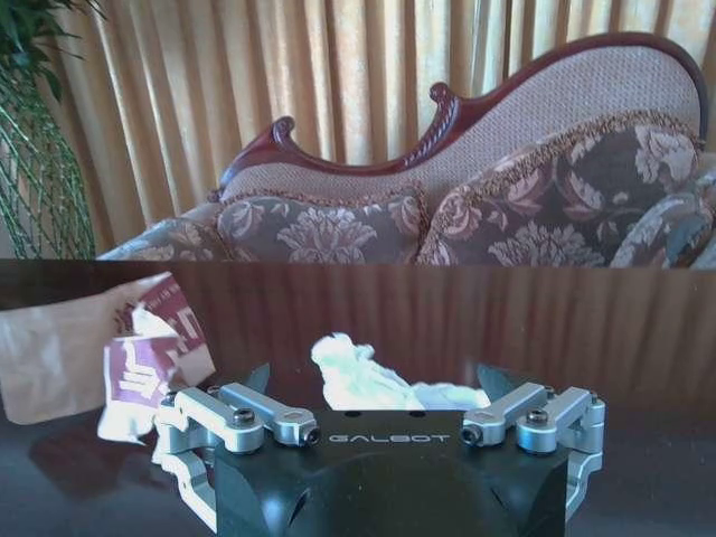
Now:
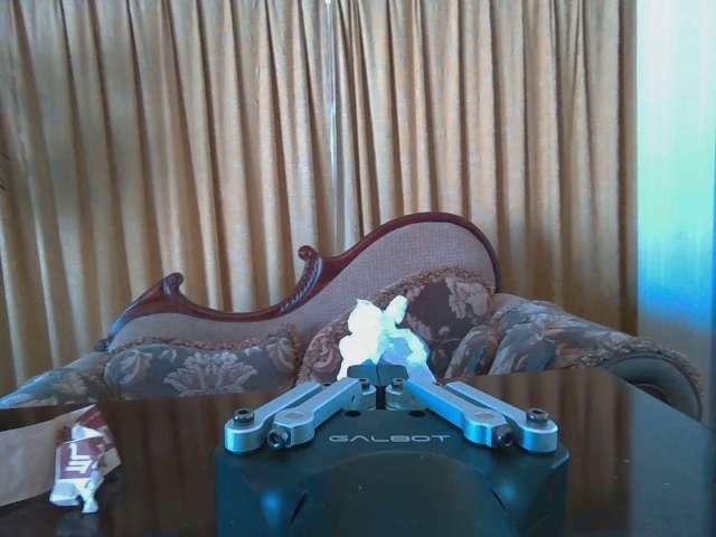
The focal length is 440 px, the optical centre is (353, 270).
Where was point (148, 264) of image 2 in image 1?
[257, 108]
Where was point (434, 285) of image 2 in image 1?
[617, 136]
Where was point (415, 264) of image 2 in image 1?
[587, 108]
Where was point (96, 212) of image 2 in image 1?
[201, 47]
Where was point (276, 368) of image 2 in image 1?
[399, 231]
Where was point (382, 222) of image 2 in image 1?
[535, 54]
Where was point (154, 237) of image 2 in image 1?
[262, 78]
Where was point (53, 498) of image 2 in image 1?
[103, 430]
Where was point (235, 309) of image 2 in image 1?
[350, 161]
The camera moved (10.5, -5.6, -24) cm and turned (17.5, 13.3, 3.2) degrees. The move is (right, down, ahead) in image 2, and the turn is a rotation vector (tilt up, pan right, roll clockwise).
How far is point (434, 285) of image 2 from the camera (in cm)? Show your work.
Match in image 1: (617, 136)
Lens distortion: small
Corrected for the turn = (617, 136) rotated by (-17.5, -13.3, -3.2) degrees = (482, 271)
Shift in x = 482 - 434 = 48 px
Pixels from centre = 482 - 353 = 129 px
Depth = (focal length × move right - pixels from centre × move ahead) / shift = (440 × 10.5 - 129 × (-24)) / 48 = (4620 - (-3096)) / 48 = 7716 / 48 = 160.8 cm
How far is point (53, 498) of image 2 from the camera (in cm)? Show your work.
Match in image 1: (103, 430)
Lens distortion: small
Corrected for the turn = (103, 430) rotated by (-17.5, -13.3, -3.2) degrees = (-119, 693)
Shift in y = 693 - 498 = 195 px
Pixels from centre = 693 - 270 = 423 px
Depth = (focal length × move down - pixels from centre × move ahead) / shift = (440 × (-5.6) - 423 × (-24)) / 195 = (-2464 - (-10152)) / 195 = 7688 / 195 = 39.4 cm
